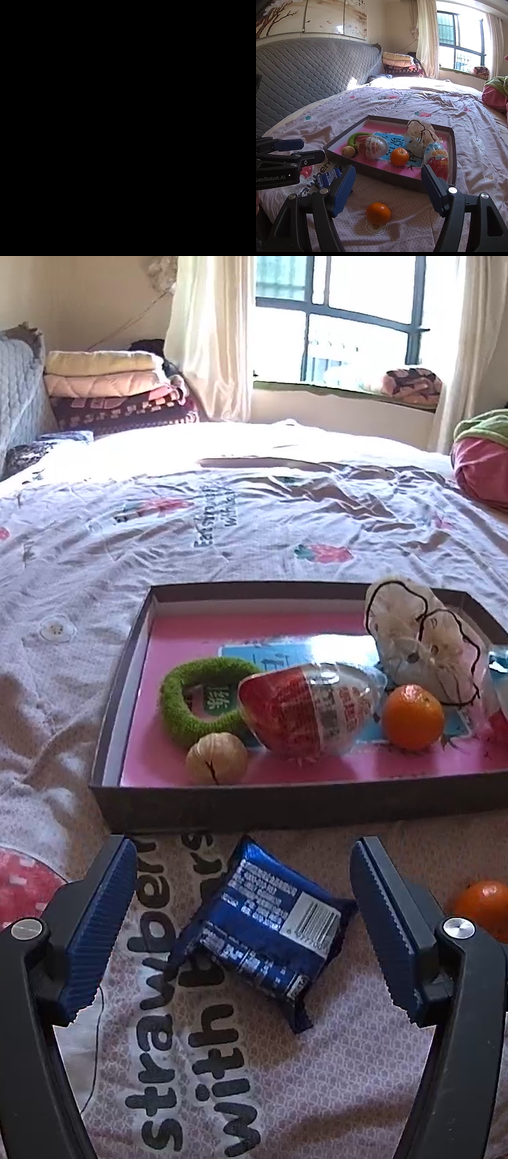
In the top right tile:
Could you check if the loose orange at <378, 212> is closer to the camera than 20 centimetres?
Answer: Yep
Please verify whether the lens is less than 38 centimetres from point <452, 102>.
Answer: Nope
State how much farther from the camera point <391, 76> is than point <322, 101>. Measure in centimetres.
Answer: 82 centimetres
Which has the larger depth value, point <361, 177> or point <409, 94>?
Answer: Point <409, 94>
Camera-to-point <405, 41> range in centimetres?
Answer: 222 centimetres
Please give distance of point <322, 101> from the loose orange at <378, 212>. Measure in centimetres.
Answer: 80 centimetres
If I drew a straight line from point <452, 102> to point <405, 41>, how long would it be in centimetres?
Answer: 244 centimetres
